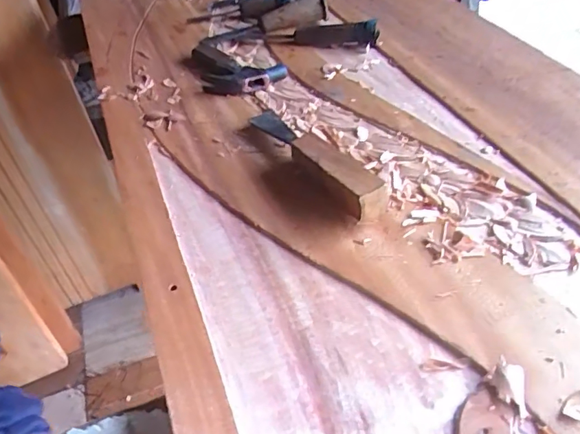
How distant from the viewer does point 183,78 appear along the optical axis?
69.6 cm

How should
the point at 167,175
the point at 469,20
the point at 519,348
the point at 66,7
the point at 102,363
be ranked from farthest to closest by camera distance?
the point at 102,363 → the point at 66,7 → the point at 469,20 → the point at 167,175 → the point at 519,348

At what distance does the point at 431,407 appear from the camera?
0.35 metres

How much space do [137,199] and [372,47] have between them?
1.356 feet

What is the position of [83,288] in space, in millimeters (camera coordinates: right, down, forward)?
(-628, 218, 1480)

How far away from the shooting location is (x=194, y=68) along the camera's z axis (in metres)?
0.70

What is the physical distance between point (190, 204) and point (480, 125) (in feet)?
1.16

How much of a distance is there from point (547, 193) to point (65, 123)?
108.6 cm

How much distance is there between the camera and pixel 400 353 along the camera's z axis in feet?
1.26

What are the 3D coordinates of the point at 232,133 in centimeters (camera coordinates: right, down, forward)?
(-7.0, -10.2, 59.6)

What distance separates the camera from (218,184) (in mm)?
537

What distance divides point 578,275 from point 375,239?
174 millimetres

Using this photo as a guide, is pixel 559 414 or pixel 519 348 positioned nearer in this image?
pixel 559 414

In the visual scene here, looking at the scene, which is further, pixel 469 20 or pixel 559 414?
pixel 469 20

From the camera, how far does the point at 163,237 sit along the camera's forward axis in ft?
1.62

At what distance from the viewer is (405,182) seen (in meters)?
0.52

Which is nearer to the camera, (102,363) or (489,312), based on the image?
(489,312)

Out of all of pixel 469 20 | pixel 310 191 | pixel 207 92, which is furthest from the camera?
pixel 469 20

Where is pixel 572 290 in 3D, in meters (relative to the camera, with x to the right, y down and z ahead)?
(0.236, 0.062, 0.408)

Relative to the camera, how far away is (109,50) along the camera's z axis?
30.81 inches

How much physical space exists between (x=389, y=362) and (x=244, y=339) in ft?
0.39

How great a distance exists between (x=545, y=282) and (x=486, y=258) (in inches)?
2.02

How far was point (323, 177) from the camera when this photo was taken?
489 millimetres
